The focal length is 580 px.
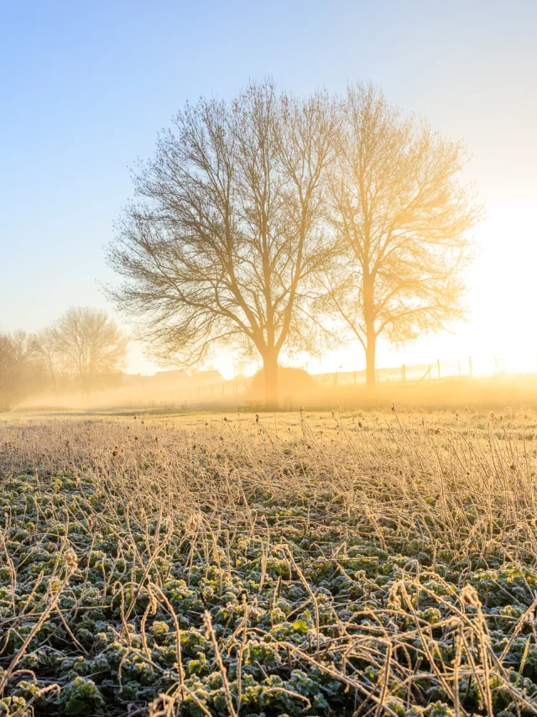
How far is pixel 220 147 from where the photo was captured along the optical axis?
21.9 meters

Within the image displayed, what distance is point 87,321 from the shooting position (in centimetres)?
5647

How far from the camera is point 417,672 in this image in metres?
2.46

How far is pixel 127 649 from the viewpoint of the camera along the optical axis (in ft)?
9.05

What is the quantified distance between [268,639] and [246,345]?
21.3 meters

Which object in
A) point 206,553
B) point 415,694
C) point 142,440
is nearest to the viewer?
point 415,694

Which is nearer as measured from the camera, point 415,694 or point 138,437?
point 415,694

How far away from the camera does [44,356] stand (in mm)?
58219

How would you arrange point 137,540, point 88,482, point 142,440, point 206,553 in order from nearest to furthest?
point 206,553 < point 137,540 < point 88,482 < point 142,440

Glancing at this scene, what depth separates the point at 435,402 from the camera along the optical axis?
19.4 metres

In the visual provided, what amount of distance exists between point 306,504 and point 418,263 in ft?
64.0

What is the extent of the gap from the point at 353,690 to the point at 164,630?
107cm

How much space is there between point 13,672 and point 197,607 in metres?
1.05

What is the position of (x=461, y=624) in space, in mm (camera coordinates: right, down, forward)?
(618, 852, 1846)

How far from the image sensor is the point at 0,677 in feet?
8.46

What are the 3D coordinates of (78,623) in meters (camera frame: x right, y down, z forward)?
(-1.08, 1.51, 3.28)

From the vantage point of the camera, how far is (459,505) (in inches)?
197

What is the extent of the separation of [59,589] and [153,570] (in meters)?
1.90

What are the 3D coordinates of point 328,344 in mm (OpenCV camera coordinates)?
(2489, -574, 23875)

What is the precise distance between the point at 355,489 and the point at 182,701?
12.0 feet

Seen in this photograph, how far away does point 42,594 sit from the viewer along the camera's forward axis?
3.62 meters

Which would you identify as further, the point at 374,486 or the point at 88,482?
the point at 88,482

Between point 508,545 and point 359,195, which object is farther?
point 359,195
